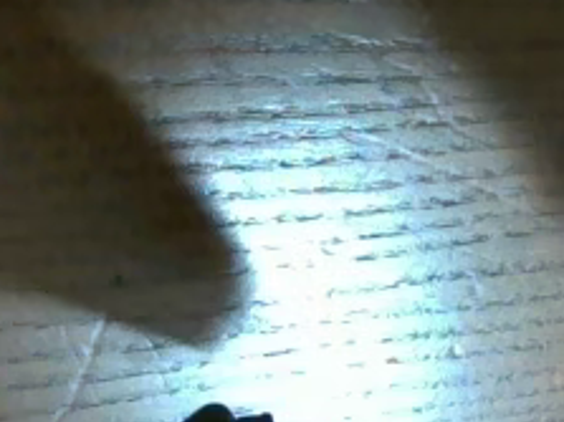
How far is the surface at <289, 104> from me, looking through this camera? 9.4 centimetres
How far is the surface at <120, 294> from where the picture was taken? 10.5 centimetres
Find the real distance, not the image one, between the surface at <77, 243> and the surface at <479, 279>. 5.1 centimetres
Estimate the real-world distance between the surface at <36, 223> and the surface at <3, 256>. 0.6 centimetres
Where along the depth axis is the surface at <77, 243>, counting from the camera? 10.1 centimetres
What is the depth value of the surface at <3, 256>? 10.1 centimetres
